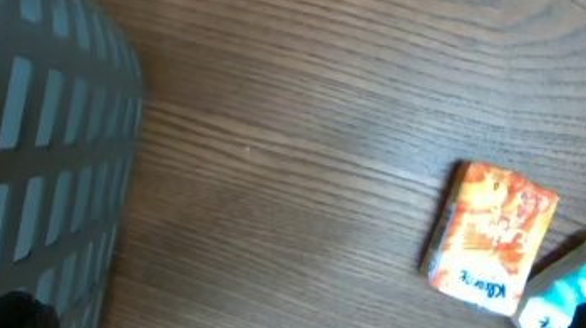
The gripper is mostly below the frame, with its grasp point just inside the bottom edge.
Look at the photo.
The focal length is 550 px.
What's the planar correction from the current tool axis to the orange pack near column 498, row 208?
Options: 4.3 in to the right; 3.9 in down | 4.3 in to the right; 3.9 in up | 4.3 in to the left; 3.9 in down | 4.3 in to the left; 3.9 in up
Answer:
4.3 in to the right; 3.9 in down
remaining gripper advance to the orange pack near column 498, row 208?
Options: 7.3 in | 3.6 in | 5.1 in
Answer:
7.3 in
